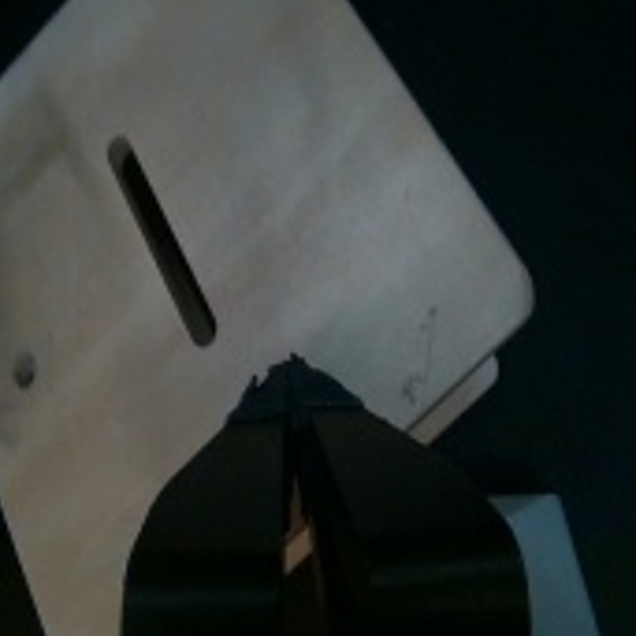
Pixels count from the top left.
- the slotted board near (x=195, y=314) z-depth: 6.6 inches
